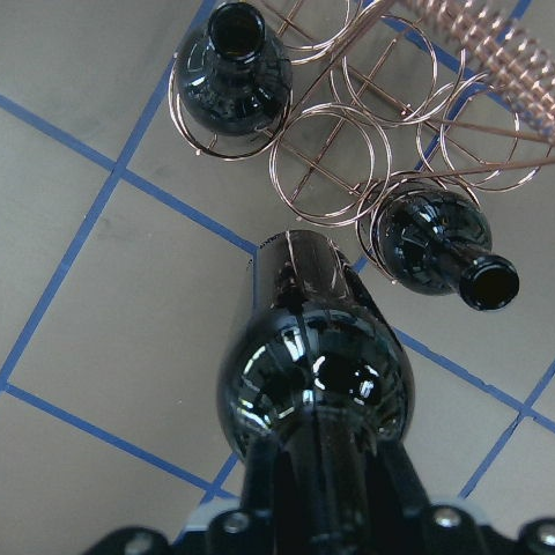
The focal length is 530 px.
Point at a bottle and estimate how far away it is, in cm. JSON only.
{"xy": [232, 64], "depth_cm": 24.0}
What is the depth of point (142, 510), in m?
0.561
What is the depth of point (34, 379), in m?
0.522
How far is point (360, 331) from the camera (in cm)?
18.3
